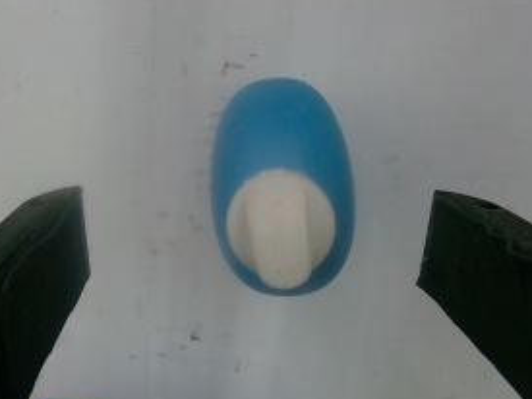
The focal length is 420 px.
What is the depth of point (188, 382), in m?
0.345
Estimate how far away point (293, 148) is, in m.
0.140
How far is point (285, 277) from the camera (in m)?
0.120
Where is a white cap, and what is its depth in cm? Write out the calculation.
Position in the image: (281, 223)
Edge pixels: (240, 187), (319, 260)
Size in pixels = √((319 - 240)² + (260 - 187)²) = 108 px
Physical size ≈ 3.2 cm
Depth = focal length × physical size / size in pixels = 420 × 3.2 / 108 = 12.4 cm
